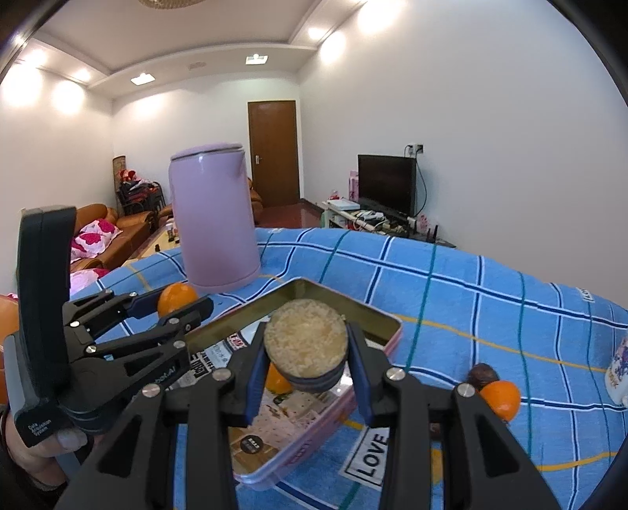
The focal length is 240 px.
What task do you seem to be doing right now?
I seem to be using the gripper to move a round, beige-topped object at the rectangular tray.
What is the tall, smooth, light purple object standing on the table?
A lidded canister or jug
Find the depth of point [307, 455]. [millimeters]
about 140 mm
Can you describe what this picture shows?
A black gripper is over a rectangular tray on a blue checked cloth, with orange fruits and a purple canister nearby, and a room with a brown door and a black screen behind.
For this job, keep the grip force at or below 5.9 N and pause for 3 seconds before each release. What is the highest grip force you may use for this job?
The highest grip force I may use is 5.9 N.
